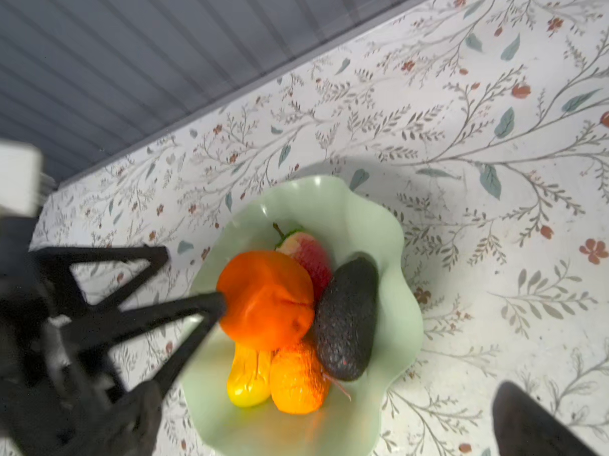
The pale green fruit bowl at 272,444 remains still. In the picture, must the dark avocado travel down or up to get to it?
Down.
Which direction on screen, down or up, brings the small orange at 299,382 to the large orange at 262,282?
Up.
Is the measured width of the dark avocado below 0.03 m? Write 1 for yes and 0 for no.
0
